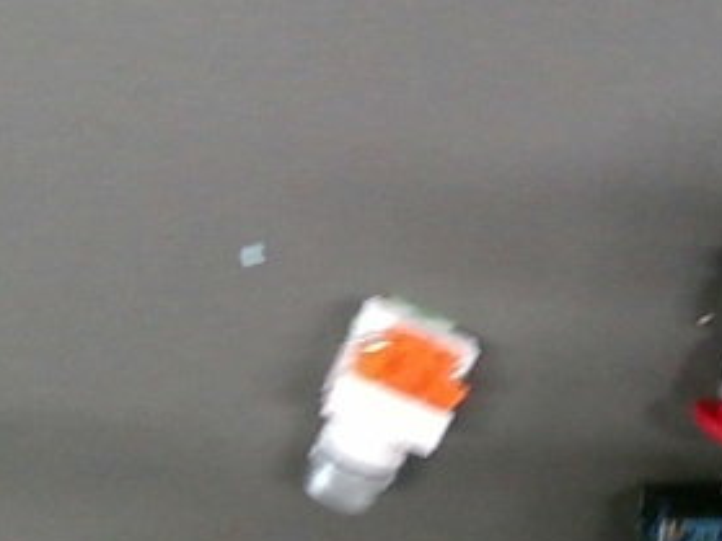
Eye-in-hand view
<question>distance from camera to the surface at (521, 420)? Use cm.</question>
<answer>About 33.9 centimeters.</answer>
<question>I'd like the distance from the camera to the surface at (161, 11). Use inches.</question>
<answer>About 12.0 inches.</answer>
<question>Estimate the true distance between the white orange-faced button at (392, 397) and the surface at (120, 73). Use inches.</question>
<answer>About 4.9 inches.</answer>
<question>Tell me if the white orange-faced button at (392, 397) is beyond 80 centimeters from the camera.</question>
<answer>No.</answer>
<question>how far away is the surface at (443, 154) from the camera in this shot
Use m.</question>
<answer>About 0.315 meters.</answer>
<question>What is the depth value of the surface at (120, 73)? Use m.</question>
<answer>About 0.310 meters.</answer>
